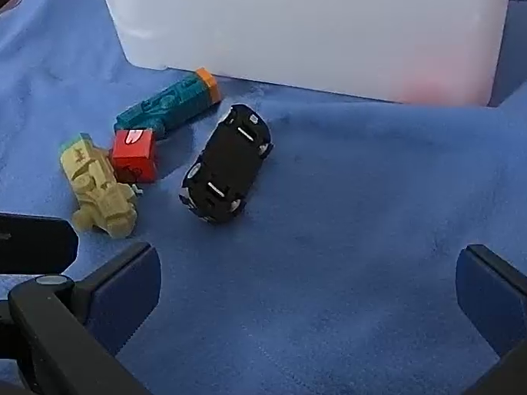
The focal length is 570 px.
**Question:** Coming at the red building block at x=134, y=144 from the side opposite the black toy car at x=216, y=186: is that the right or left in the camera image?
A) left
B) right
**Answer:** A

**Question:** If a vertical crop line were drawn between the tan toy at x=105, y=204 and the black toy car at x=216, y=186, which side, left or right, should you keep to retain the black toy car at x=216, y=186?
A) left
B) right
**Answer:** B

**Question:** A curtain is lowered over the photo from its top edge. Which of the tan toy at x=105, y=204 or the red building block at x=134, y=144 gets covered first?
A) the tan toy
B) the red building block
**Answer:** B

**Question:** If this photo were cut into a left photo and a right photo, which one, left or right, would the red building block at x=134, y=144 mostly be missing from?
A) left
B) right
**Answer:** B

